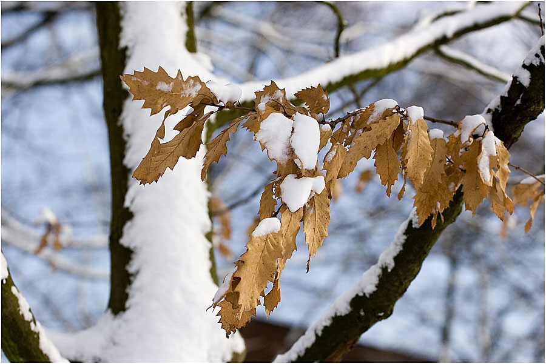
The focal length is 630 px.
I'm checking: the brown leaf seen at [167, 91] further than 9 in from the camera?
Yep.

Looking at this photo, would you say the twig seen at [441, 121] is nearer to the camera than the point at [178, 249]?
Yep.

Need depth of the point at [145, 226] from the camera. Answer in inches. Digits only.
40.0

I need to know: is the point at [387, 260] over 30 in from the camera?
Yep.

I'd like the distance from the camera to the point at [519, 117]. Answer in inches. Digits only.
32.4

